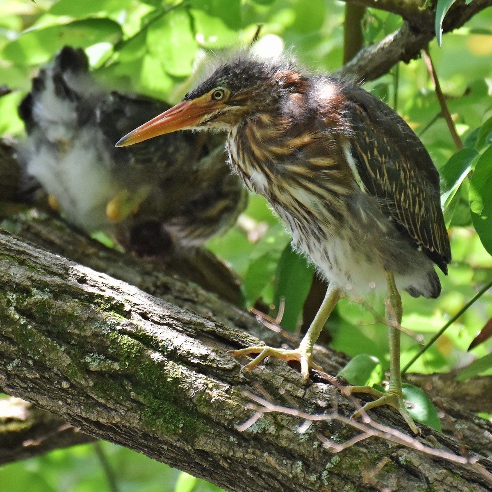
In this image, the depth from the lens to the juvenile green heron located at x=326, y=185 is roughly 19.1 in.
